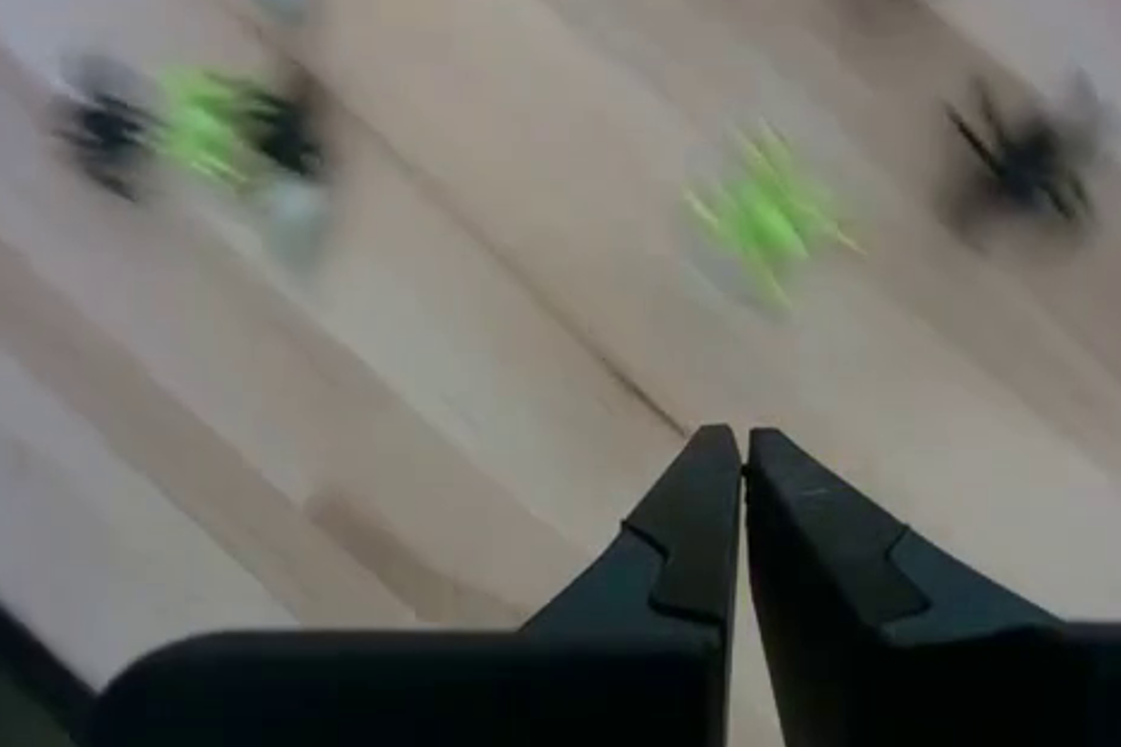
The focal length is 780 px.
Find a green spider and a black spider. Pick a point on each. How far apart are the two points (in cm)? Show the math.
Green spider: at (766, 214), depth ≈ 15.3 cm
Black spider: at (1033, 152), depth ≈ 13.9 cm
Difference in the image plane ≈ 4.7 cm
Depth difference = 15.3 - 13.9 = 1.4 cm
Distance = sqrt(difference in the image plane^2 + depth difference^2) = sqrt(4.7^2 + 1.4^2) = 4.9 cm
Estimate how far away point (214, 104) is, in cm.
17.5
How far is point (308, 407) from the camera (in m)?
0.188
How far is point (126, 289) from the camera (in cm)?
19.3
